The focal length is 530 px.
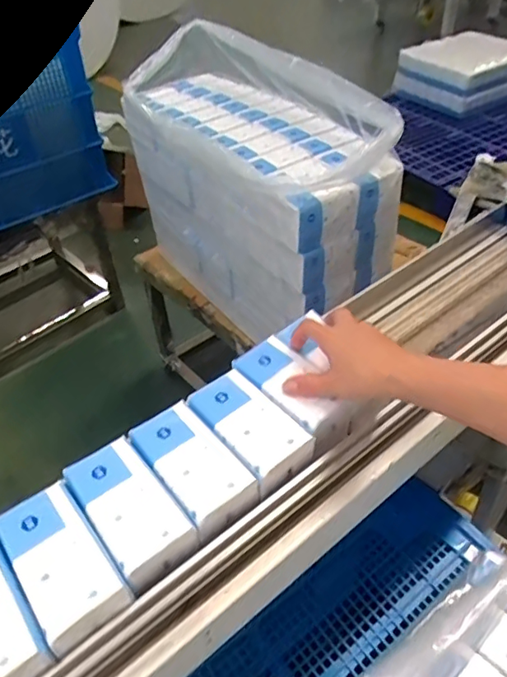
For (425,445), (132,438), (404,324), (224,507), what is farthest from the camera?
(404,324)

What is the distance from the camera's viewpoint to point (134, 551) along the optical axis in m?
0.424

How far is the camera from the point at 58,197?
172.9 cm

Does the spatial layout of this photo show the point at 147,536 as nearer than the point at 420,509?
Yes

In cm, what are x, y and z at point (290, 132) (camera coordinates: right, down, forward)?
(7.5, -41.3, 106.6)

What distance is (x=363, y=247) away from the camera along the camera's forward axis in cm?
99.0

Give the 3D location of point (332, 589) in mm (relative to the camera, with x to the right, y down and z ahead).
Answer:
(125, 393, 835)

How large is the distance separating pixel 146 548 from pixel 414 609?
56.5 centimetres

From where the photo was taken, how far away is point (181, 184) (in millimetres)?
1183

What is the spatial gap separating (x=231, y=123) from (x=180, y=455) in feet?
2.712

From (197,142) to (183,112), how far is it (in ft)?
0.788

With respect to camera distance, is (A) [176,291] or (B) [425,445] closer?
(B) [425,445]

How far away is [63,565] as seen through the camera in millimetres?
417

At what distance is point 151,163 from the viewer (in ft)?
4.117

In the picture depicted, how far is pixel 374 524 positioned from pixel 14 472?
1146mm

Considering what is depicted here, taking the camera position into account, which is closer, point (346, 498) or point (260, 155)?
point (346, 498)

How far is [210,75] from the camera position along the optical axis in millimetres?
1296

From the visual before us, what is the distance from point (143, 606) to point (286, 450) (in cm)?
17.7

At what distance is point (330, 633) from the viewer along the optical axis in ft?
2.604

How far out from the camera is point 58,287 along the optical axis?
229.7 centimetres

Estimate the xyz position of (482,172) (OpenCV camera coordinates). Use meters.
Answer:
(0.392, -0.284, 0.911)

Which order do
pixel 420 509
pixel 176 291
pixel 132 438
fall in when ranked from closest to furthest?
pixel 132 438 → pixel 420 509 → pixel 176 291

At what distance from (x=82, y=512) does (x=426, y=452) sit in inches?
15.59
